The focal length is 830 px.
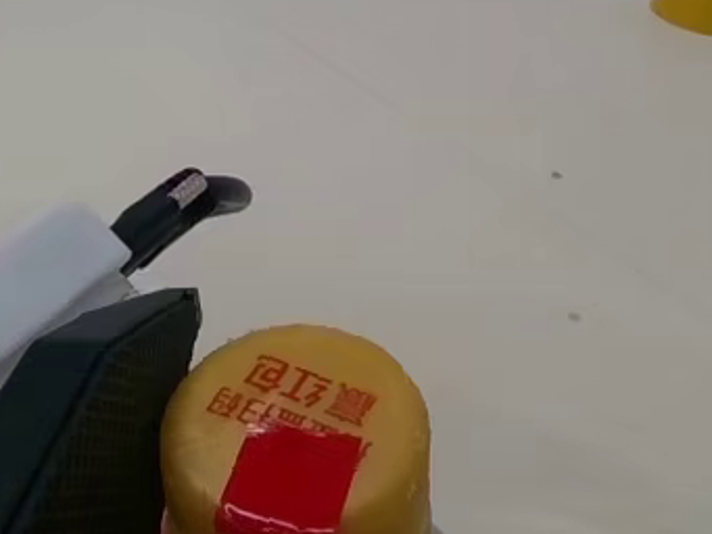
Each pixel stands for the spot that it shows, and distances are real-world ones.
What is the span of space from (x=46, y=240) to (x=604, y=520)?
0.649 feet

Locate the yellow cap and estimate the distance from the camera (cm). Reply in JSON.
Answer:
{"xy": [295, 457], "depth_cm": 8.3}

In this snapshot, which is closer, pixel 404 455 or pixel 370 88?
pixel 404 455

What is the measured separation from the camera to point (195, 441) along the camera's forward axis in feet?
0.27

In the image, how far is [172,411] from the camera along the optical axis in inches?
3.28

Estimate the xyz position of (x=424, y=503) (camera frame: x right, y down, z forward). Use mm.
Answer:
(7, 25, 88)

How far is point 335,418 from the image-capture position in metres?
0.09

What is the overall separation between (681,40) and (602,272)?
0.894 ft

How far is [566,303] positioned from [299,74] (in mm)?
229

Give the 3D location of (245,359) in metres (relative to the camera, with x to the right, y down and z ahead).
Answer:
(-0.012, 0.010, 0.093)

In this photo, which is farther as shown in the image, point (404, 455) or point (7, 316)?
point (7, 316)

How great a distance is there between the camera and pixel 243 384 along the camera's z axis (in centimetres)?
9.0

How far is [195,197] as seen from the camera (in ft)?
0.54

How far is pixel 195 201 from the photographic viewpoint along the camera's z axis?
0.16 metres

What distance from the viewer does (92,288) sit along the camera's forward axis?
0.13 meters

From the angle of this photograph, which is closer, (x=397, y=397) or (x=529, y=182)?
(x=397, y=397)

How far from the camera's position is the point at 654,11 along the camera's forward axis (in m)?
0.58
